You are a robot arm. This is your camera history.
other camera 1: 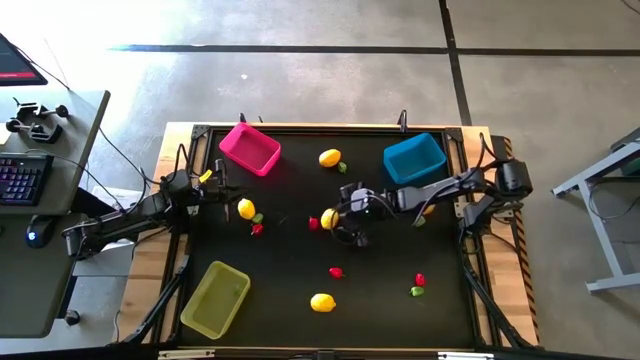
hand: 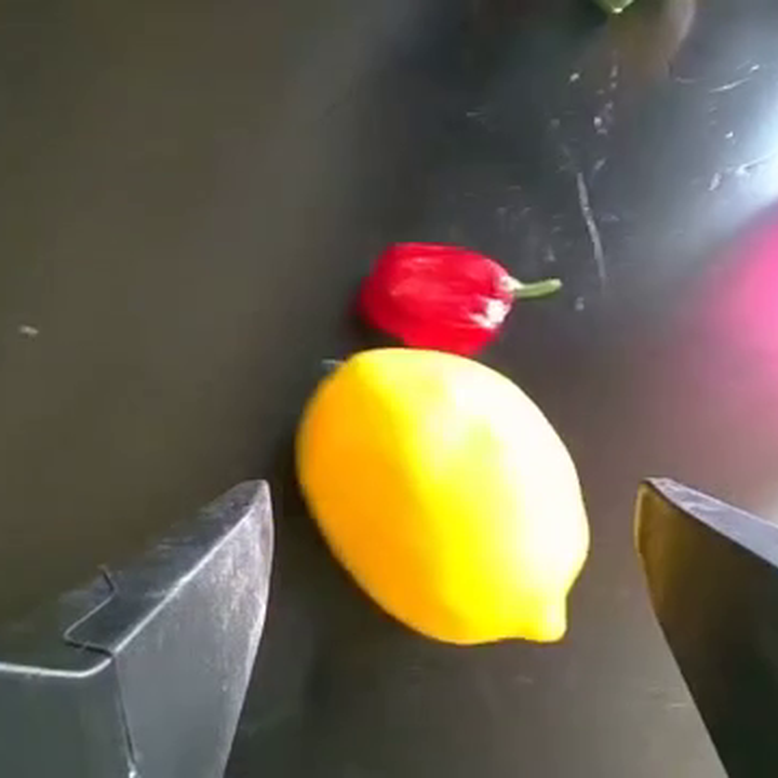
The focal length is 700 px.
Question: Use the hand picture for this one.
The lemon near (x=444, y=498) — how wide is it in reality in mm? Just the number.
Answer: 59

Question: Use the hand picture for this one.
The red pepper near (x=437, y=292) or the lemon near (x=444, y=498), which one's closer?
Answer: lemon

